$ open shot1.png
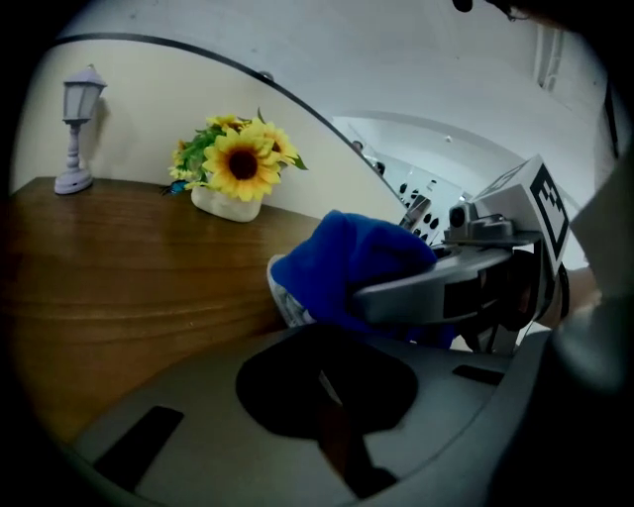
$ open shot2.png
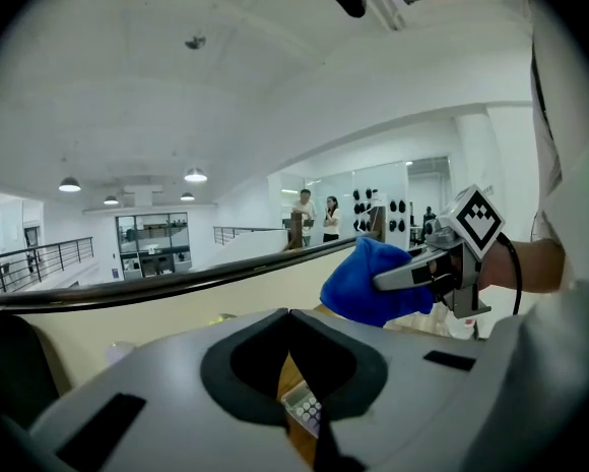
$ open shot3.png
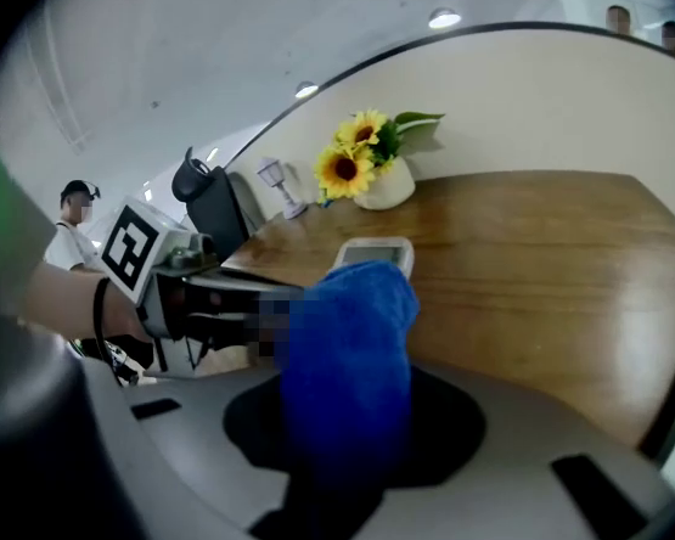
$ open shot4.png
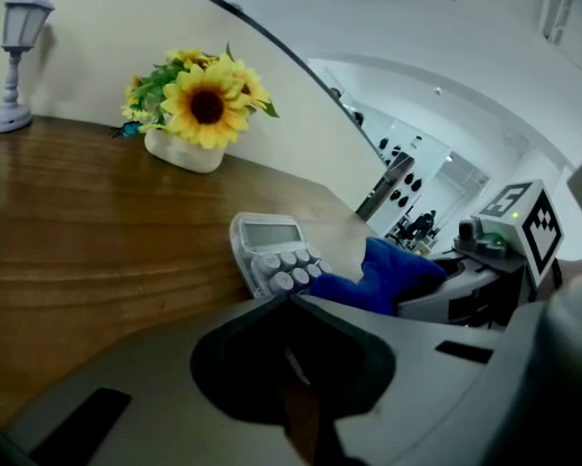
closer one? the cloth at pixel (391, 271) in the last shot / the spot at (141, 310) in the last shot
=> The spot at (141, 310) in the last shot.
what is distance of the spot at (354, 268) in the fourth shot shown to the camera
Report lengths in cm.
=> 27.9 cm.
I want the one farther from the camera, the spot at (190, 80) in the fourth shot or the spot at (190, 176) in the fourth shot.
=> The spot at (190, 176) in the fourth shot.
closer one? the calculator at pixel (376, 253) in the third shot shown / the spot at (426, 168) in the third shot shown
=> The calculator at pixel (376, 253) in the third shot shown.
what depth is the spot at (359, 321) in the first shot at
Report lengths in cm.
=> 8.3 cm.
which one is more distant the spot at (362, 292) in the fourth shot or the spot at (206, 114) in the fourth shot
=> The spot at (206, 114) in the fourth shot.
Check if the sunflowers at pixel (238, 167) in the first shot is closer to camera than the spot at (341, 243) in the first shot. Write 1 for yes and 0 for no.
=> 0
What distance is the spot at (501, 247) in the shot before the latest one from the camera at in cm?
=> 15.0 cm.
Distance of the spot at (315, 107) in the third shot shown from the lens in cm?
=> 34.6 cm.
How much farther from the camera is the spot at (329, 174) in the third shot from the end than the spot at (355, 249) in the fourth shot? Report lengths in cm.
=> 373.1 cm.
